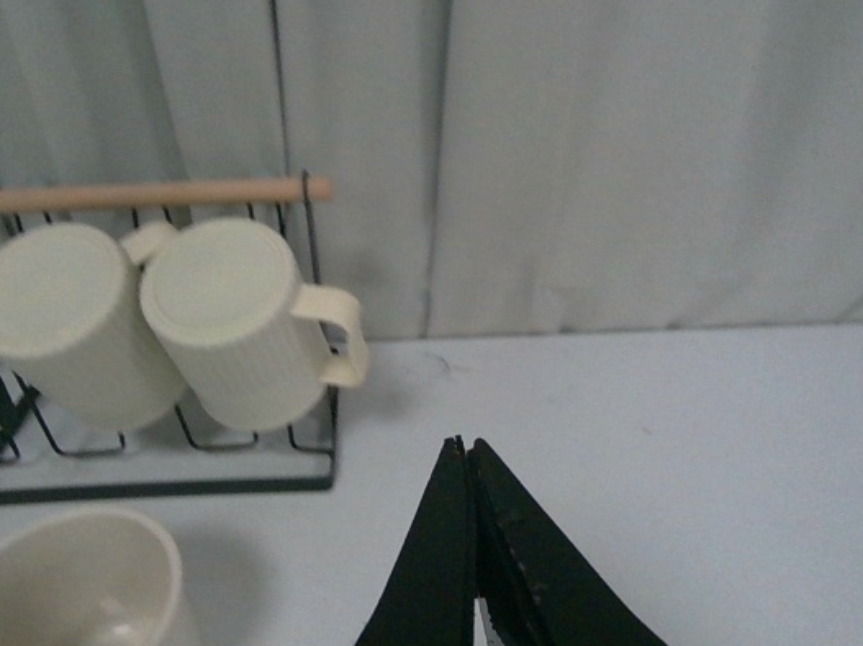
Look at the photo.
- To bring the small white mug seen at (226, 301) to the cup, is the motion to the right or to the left in the image?
- Left.
- Is the small white mug located up or down from the cup, as seen in the picture?
- Up.
- Quick check: is the small white mug too wide for fingers that open to 3.1 cm? Write 1 for yes and 0 for no.
- 1
